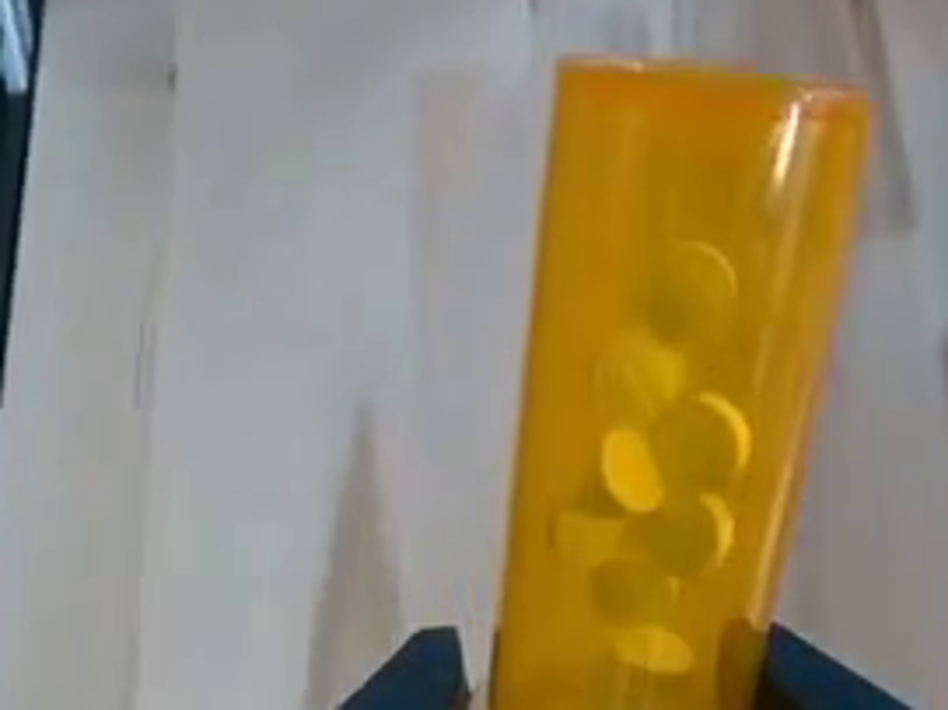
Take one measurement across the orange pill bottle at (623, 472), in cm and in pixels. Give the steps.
True size ≈ 2.2 cm
Opposite edges: (517, 458), (798, 497)
Size in the image = √((798 - 517)² + (497 - 458)²) = 284 px
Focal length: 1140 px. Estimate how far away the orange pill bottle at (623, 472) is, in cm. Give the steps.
Depth = focal length · true size / size in the image = 1140 · 2.2 / 284 = 8.8 cm
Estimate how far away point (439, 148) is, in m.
0.404
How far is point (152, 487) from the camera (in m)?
0.364
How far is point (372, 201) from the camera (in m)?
0.397
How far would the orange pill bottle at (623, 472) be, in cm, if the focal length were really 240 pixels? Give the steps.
Depth = focal length · true size / size in the image = 240 · 2.2 / 284 = 1.9 cm
